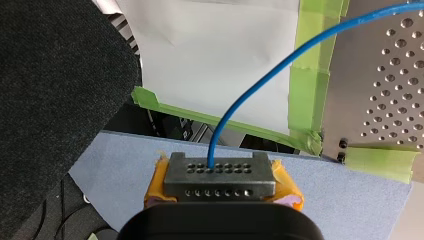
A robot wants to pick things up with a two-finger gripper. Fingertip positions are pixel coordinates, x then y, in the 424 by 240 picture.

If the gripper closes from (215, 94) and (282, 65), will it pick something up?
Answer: No

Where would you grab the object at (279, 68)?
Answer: [[251, 50], [285, 90]]

